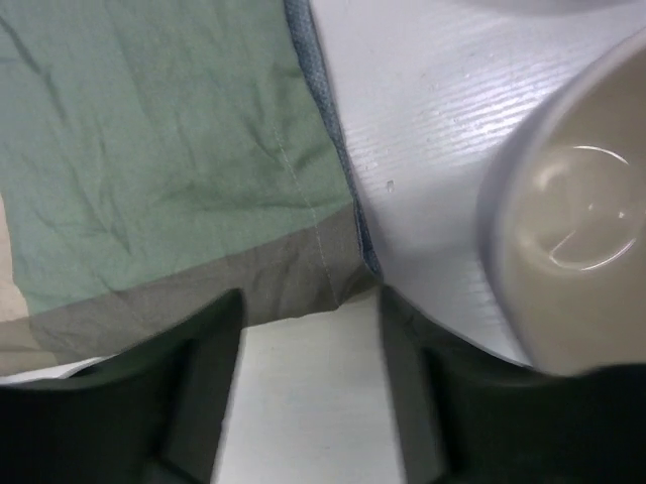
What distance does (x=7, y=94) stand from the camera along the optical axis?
22.3cm

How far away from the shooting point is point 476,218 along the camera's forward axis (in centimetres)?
17.3

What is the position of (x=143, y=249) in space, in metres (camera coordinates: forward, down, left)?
(0.215, 0.003, 0.098)

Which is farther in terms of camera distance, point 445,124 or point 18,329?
point 18,329

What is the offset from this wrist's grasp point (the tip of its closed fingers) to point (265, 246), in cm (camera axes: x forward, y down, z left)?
(4.6, -1.8, 2.4)

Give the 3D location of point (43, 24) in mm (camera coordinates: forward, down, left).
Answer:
(209, -117, 149)

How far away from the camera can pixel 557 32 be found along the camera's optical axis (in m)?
0.15

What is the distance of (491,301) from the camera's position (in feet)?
0.58

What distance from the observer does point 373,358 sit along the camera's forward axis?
0.20m

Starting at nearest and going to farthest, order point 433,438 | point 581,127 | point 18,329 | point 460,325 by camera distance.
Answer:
point 433,438, point 581,127, point 460,325, point 18,329

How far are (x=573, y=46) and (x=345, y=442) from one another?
0.681ft

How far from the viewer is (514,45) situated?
0.16m

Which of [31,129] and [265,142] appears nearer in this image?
[265,142]

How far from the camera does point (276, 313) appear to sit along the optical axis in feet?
0.67

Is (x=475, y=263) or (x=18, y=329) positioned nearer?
(x=475, y=263)

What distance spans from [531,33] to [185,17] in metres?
0.15

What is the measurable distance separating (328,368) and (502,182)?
4.75 inches

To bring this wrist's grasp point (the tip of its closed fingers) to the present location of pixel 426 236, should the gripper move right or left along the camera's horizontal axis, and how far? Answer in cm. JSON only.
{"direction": "right", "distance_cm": 5.1}

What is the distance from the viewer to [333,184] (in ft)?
0.59

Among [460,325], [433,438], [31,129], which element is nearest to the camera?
[433,438]

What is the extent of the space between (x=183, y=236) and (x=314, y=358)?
9.3 cm

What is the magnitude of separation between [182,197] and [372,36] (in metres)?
0.12

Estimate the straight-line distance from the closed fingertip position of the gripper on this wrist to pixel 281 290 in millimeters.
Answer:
52

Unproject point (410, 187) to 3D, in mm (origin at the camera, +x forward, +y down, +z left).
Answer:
(178, -26, -38)

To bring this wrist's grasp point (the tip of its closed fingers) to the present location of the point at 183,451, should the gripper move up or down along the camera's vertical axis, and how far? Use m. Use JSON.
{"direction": "down", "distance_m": 0.026}

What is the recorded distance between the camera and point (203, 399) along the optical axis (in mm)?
99

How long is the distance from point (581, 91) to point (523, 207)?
5.0 centimetres
